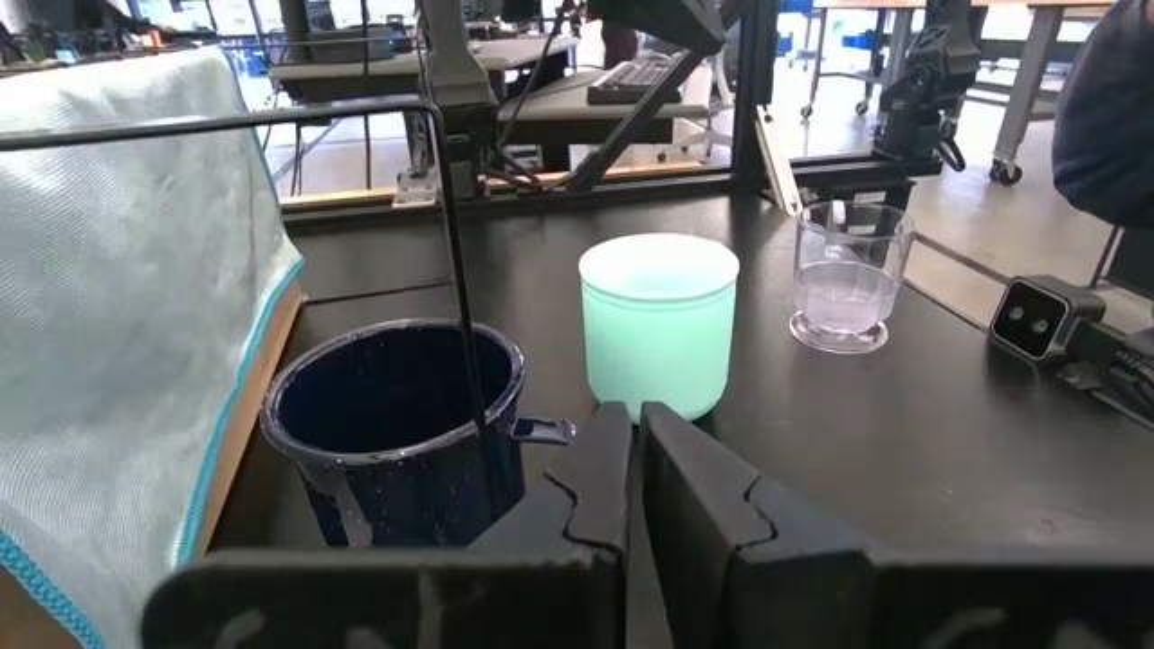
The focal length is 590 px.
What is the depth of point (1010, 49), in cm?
392.1
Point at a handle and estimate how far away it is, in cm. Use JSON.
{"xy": [543, 431], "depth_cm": 23.9}
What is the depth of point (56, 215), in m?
0.187
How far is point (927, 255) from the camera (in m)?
2.792
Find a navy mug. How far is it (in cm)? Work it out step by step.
Position in the image: (415, 478)
Edges: (309, 493), (523, 369)
Size in the image = sqrt((523 - 309)^2 + (493 - 369)^2) = 247 px
Real size: about 9.2 cm
Depth = focal length * real size / size in the image = 590 * 9.2 / 247 = 22.0 cm
